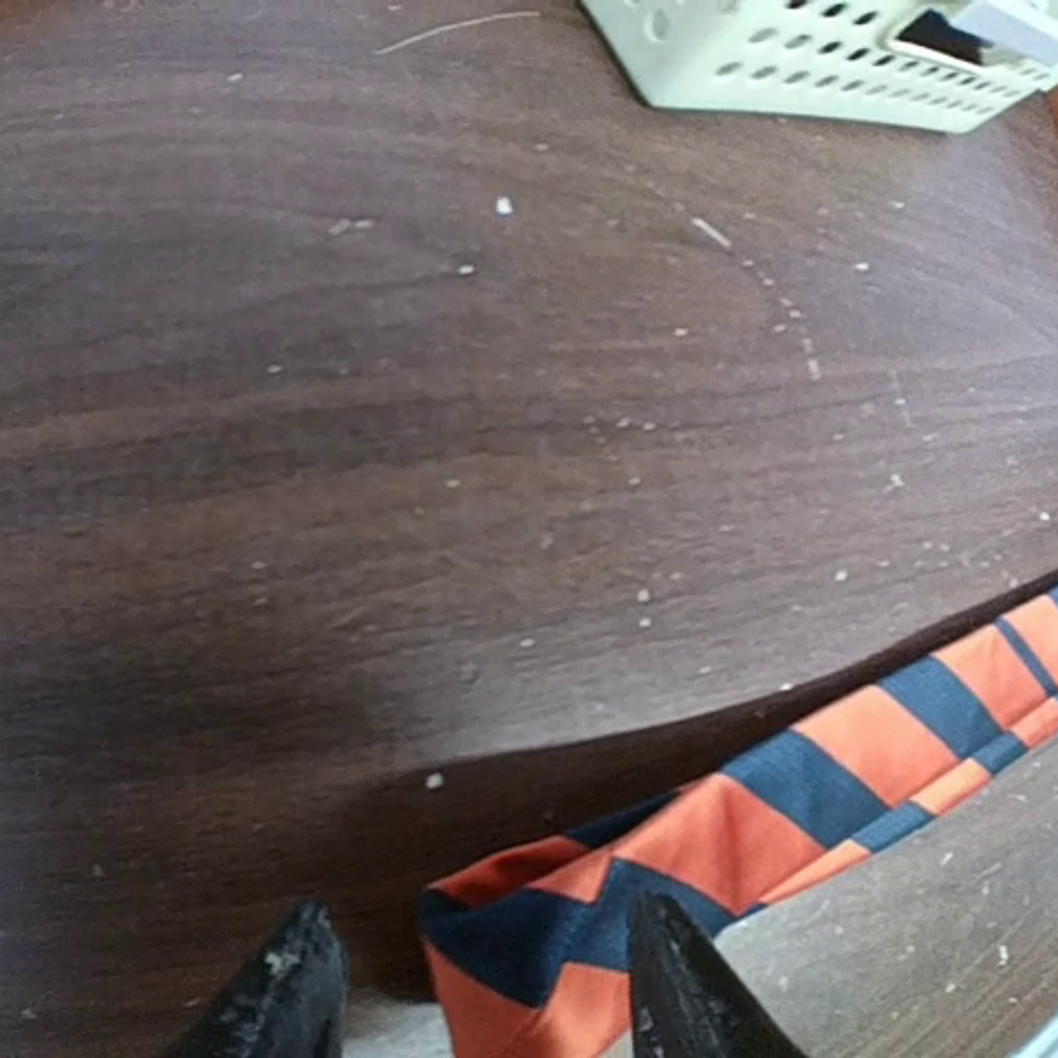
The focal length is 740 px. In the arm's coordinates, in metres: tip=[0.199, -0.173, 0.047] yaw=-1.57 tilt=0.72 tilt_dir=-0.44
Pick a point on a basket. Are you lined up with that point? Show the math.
Basket: at (860, 60)
Going straight down, the gripper lands at: (415, 870)
Gap right in the image ≈ 0.117 m
Gap up in the image ≈ 0.207 m
Image right, in the arm's axes = (cos(yaw), sin(yaw)) = (cos(-1.57), sin(-1.57)) = (0.001, -1.000)
Image up, in the arm's axes = (-sin(yaw), cos(yaw)) = (1.000, 0.001)
Move = gap right * image right + gap up * image up = 0.117 * (0.001, -1.000) + 0.207 * (1.000, 0.001) = (0.207, -0.117) m
Target = tip + move = (0.199, -0.173) + (0.207, -0.117) = (0.406, -0.290) m
Length of the move = sqrt(0.207^2 + (-0.117)^2) = 0.238 m
Lined up (within 0.02 m)? 0.238 >= 0.02, so no
